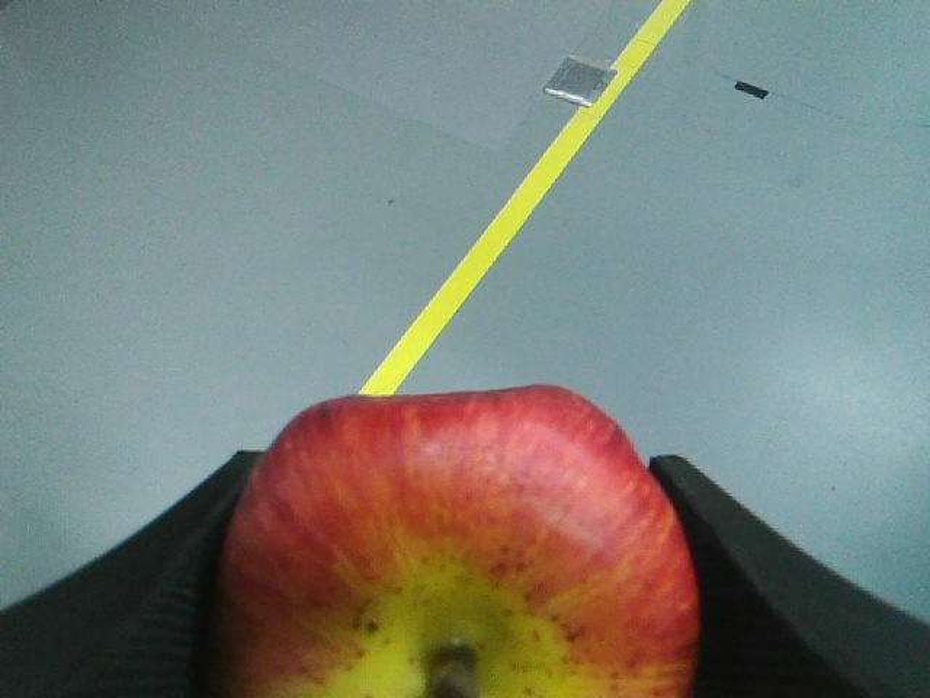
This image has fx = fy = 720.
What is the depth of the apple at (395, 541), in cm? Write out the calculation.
Physical size ≈ 6.1 cm
Endpoints: (225, 541), (685, 541)
Size in pixels = 685 - 225 = 460 px
Distance from the camera = focal length * physical size / size in pixels = 720 * 6.1 / 460 = 9.5 cm
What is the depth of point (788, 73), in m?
1.47
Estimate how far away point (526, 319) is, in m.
1.29
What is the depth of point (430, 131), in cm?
154.7
